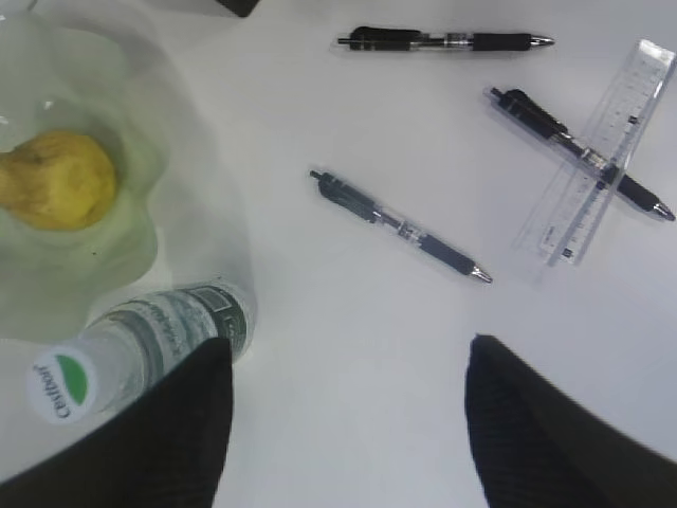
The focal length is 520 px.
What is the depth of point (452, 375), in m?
0.357
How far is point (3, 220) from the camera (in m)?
0.401
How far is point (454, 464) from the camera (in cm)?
35.6
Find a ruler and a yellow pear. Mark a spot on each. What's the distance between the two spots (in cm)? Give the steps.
Ruler: pixel (563, 224), depth ≈ 35.1 cm
Yellow pear: pixel (57, 177), depth ≈ 33.3 cm
Gap across the image ≈ 33.0 cm
Depth gap = 35.1 - 33.3 = 1.8 cm
Total distance = sqrt(gap across the image^2 + depth gap^2) = sqrt(33.0^2 + 1.8^2) = 33.0 cm
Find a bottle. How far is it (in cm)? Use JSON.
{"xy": [102, 369], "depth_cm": 20.6}
